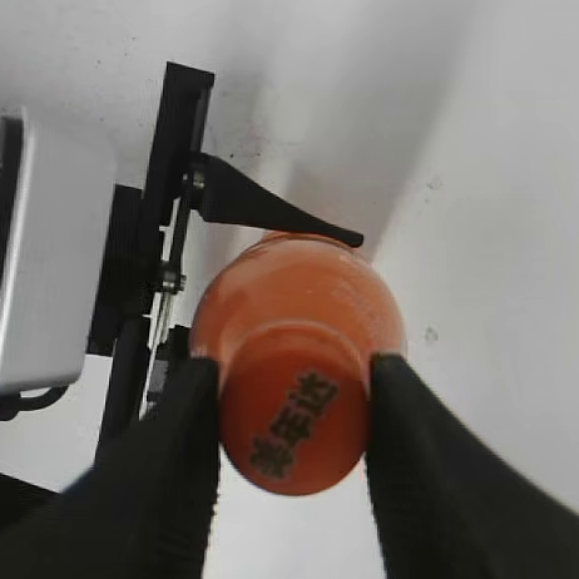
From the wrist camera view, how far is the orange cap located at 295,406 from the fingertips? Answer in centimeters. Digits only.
1.3

